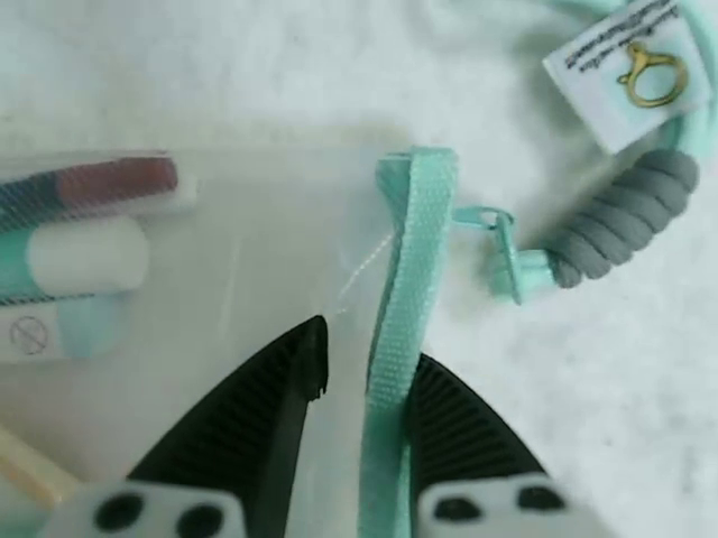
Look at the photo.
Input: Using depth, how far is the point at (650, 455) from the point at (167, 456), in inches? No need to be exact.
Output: around 5 inches
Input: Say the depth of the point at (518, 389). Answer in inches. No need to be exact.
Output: around 6 inches
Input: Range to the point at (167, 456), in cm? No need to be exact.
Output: around 9 centimeters
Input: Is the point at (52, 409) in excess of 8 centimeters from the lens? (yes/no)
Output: yes
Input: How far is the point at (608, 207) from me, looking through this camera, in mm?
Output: around 131 millimeters
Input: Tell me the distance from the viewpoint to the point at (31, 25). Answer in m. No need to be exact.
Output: around 0.14 meters
